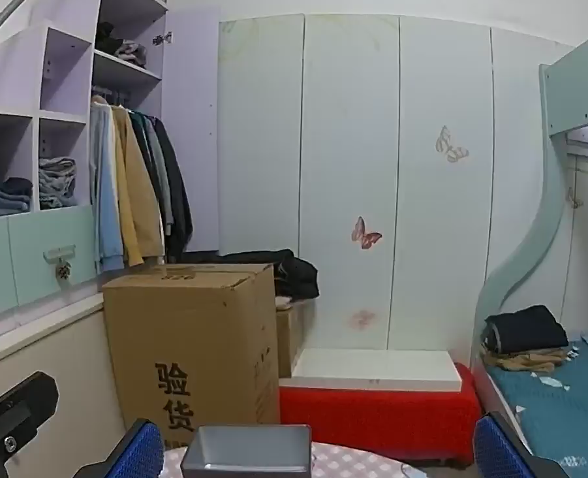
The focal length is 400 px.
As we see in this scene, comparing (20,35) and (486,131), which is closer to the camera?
(20,35)

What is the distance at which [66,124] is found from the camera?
1.141 meters

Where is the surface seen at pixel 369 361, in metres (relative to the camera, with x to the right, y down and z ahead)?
(0.310, 0.495, 1.574)

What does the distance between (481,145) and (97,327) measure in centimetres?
158.0

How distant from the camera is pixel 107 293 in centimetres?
108.6

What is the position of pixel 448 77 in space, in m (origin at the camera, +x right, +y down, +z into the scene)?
(0.632, -0.712, 1.538)

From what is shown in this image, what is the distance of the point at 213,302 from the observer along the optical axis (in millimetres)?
1008

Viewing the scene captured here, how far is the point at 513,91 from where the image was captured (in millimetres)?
1483

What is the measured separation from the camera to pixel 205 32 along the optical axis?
1.632 metres

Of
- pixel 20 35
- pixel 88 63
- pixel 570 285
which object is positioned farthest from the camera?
pixel 570 285

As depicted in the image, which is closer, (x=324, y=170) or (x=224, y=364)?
(x=224, y=364)

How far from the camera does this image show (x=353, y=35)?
5.238 feet

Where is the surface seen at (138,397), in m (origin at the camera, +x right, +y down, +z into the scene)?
(-0.491, 0.470, 1.113)

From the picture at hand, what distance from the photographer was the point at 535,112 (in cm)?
147.1

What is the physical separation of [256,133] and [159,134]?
412 millimetres

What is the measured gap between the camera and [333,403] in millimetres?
1373

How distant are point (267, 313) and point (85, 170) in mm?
776

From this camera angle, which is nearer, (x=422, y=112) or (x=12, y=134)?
(x=12, y=134)

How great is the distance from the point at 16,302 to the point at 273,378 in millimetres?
849

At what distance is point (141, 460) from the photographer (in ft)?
0.293

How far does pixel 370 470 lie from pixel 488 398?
1.098m

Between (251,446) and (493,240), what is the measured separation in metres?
1.447

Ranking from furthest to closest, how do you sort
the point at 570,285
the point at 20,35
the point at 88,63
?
the point at 570,285
the point at 88,63
the point at 20,35
